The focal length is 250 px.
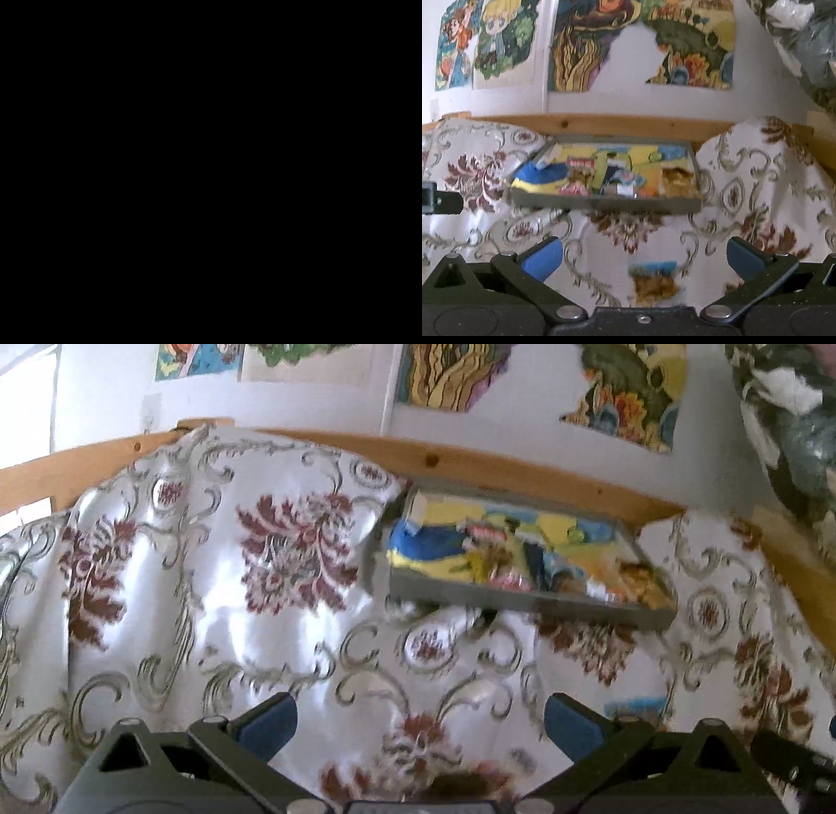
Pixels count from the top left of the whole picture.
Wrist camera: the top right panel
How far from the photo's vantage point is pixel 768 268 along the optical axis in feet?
0.236

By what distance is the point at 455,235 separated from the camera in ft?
1.201

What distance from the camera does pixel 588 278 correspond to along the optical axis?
34.2cm

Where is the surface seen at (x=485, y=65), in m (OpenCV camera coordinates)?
(-0.497, -0.356, 0.721)

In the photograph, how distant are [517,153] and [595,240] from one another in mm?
304

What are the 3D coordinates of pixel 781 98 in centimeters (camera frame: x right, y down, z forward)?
(43.6, -20.8, 62.1)

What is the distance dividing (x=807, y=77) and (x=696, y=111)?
0.326m

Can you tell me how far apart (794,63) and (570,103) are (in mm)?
601

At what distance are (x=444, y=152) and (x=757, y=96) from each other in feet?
2.698

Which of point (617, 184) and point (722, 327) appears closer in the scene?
point (722, 327)

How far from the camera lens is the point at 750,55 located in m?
0.606

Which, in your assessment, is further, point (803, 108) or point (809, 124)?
point (803, 108)

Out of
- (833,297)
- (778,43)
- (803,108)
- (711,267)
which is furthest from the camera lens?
(803,108)

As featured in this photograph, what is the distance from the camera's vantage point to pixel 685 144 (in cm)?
61.8

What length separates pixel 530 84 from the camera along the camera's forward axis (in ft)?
2.353

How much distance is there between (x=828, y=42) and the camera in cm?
29.0

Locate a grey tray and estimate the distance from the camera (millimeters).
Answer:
(605, 204), 426 millimeters

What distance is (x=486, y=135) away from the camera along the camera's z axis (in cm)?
55.2
